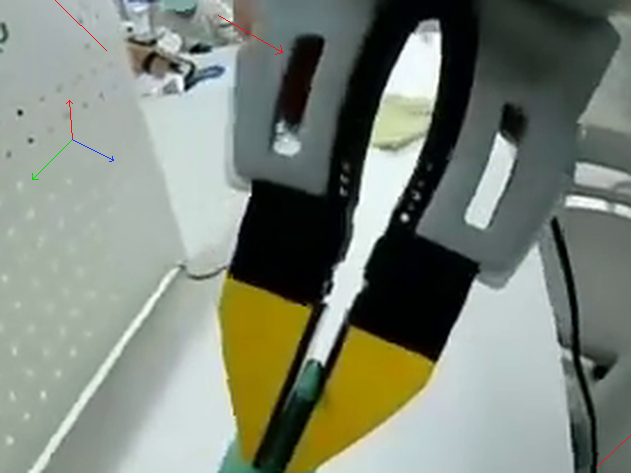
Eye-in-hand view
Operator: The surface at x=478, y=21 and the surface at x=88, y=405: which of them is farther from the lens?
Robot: The surface at x=88, y=405, it's more distant.
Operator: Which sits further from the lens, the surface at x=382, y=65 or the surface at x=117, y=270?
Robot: The farther one is the surface at x=117, y=270.
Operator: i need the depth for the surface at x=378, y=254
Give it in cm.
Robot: Estimated at 10.2 cm.
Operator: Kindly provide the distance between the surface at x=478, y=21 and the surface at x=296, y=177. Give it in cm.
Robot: Straight line: 5.3 cm.
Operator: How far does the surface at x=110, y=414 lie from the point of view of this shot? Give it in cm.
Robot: Approximately 37.9 cm.
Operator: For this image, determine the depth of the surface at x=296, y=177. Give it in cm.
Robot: About 10.1 cm.
